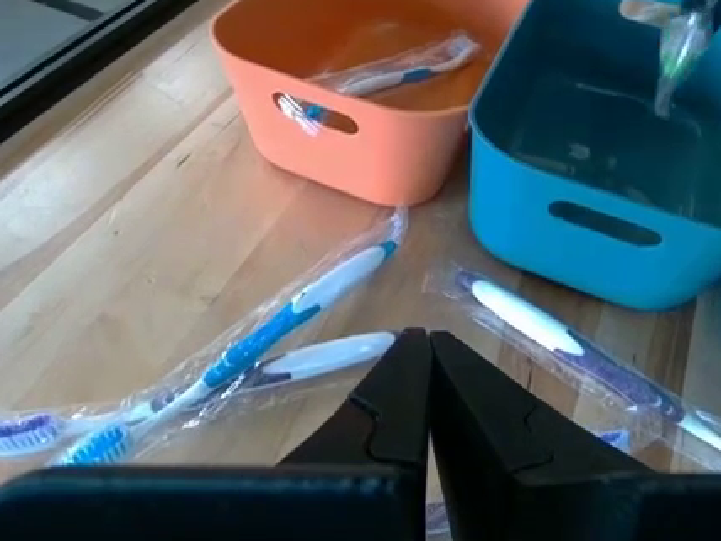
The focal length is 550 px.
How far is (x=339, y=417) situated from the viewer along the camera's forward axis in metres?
0.070

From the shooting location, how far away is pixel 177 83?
0.393m

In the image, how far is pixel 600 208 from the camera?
22.9 cm

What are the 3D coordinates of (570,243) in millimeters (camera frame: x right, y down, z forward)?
(99, -13, 254)

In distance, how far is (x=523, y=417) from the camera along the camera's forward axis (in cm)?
6.9

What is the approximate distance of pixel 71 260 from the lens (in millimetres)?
297

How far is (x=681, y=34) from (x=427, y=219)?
0.165 meters

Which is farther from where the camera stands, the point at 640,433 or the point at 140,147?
the point at 140,147

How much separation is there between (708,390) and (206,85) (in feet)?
1.189

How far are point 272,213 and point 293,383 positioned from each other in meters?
0.107

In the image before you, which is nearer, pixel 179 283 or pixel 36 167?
pixel 179 283

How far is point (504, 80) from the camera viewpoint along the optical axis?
0.987 ft

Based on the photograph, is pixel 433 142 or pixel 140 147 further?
pixel 140 147

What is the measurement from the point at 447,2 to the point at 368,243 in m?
0.217

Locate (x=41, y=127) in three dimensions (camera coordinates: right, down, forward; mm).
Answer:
(-210, -94, 362)

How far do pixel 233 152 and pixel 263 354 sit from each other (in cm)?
14.9

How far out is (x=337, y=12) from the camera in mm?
397

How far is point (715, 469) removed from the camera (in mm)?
231

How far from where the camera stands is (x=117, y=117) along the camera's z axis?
1.212 feet

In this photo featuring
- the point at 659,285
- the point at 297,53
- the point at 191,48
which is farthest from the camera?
the point at 191,48

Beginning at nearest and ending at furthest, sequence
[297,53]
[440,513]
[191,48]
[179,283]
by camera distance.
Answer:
1. [440,513]
2. [179,283]
3. [297,53]
4. [191,48]

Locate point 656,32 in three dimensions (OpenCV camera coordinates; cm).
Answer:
(19.1, -15.4, 34.4)

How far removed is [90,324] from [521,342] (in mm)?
214
